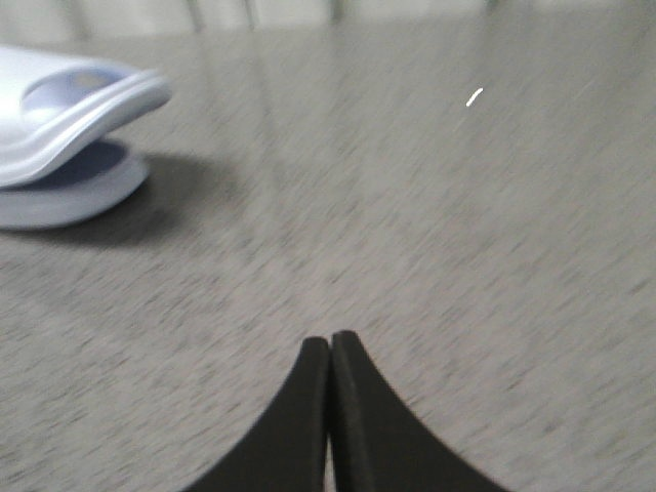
Of the surface at column 267, row 278 and the surface at column 409, row 192, nearest the camera position is the surface at column 267, row 278.
The surface at column 492, row 344 is at a depth of 7.8 in.
The surface at column 399, row 388 lies at a distance from the surface at column 267, row 278 of about 3.5 in.
Measured in 3D, the distance from the surface at column 409, row 192 to the surface at column 352, row 287 is 3.4 in.
The camera depth at the surface at column 237, row 163 is 13.8 in.
Relative to the camera, the surface at column 352, row 287 sits at a depth of 9.2 in.
